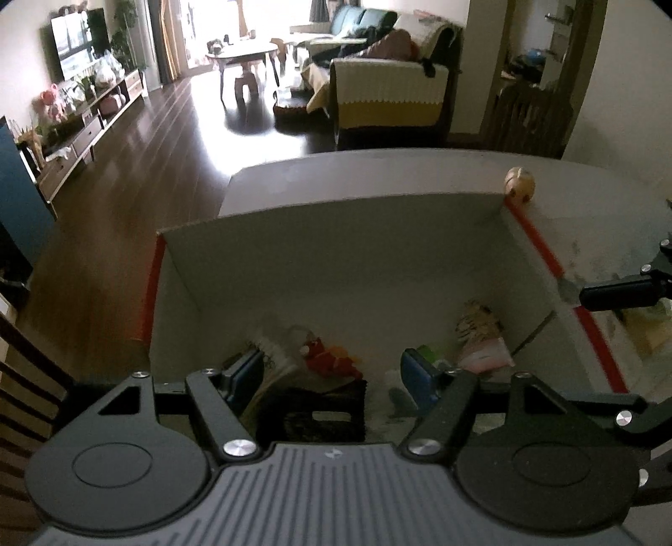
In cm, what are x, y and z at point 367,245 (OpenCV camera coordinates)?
(2.9, -3.0, 25.6)

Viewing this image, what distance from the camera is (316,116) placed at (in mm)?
2253

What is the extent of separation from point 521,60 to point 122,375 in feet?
14.421

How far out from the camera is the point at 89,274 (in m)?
1.296

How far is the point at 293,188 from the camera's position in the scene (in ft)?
1.342

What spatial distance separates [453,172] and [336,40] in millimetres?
2340

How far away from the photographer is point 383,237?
0.252 m

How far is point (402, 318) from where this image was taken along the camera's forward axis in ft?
0.933

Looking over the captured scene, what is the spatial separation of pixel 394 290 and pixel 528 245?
13.5cm

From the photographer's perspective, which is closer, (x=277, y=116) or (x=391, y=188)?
(x=391, y=188)

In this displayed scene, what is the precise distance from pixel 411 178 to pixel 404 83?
1529 mm

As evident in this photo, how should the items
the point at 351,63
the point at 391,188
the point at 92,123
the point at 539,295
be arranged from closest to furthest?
the point at 539,295, the point at 391,188, the point at 351,63, the point at 92,123

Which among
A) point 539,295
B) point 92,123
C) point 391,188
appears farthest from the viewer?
point 92,123

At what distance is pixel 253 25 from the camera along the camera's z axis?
3122mm

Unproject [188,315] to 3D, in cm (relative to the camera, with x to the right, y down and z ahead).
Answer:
(-11.6, 2.7, 23.6)

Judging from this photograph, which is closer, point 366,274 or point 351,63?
point 366,274

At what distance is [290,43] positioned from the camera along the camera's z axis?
277.1 cm

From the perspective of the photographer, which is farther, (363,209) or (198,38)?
(198,38)

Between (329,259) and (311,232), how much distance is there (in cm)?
3.5

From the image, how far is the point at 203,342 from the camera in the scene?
0.256m

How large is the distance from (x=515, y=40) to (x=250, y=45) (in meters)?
3.857

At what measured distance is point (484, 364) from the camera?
0.221 metres

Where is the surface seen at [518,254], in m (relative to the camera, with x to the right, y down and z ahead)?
(0.154, -0.023, 0.230)
